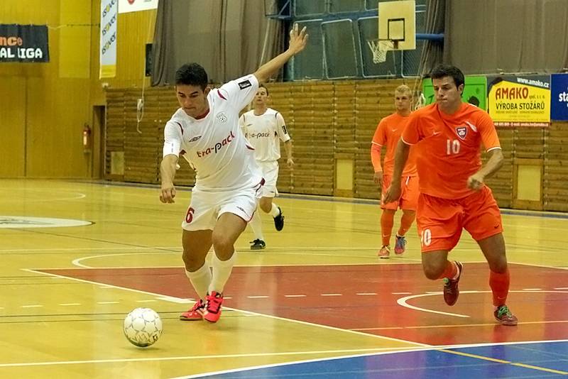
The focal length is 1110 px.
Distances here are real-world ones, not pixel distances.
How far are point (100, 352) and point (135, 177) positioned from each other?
31231 millimetres

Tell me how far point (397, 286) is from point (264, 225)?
28.9ft

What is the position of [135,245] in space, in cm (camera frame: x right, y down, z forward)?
(-209, 78, 1565)

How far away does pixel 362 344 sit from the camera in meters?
7.70

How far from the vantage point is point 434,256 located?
8.94 m

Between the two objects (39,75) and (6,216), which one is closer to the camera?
(6,216)

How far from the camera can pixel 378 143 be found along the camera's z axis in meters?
14.6

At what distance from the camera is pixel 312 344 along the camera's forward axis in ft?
25.2

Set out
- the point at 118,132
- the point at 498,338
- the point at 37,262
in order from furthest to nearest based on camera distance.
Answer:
the point at 118,132 → the point at 37,262 → the point at 498,338

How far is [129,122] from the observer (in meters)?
38.5

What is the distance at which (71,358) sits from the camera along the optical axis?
699cm

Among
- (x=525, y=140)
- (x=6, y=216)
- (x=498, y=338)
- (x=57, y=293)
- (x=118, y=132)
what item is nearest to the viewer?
(x=498, y=338)

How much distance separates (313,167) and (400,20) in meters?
5.85

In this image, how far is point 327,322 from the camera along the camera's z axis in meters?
8.73

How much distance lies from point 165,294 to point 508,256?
600 centimetres

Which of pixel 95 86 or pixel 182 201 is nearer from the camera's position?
pixel 182 201

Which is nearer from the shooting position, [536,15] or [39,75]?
[536,15]

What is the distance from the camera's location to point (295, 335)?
807 cm

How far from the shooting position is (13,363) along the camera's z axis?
6797 mm

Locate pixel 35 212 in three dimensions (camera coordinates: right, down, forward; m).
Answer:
(-4.95, 0.46, 22.17)

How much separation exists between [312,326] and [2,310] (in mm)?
2592

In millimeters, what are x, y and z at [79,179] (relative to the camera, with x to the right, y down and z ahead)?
(-7424, -373, 40312)

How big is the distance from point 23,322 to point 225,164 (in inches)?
77.2
